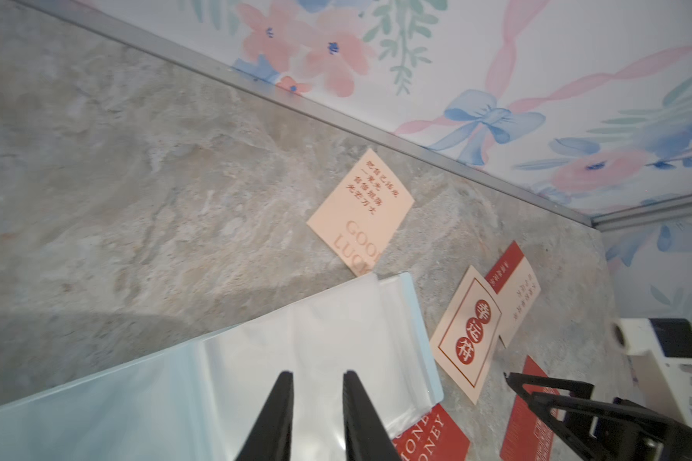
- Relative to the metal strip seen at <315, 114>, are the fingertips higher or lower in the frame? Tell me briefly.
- In the frame, the fingertips appear lower than the metal strip seen at <315, 114>.
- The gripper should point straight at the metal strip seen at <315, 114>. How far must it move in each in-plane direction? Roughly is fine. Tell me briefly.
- The offset is 4 mm left and 66 mm up.
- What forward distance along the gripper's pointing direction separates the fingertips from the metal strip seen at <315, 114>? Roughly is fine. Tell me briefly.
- Approx. 299 mm.
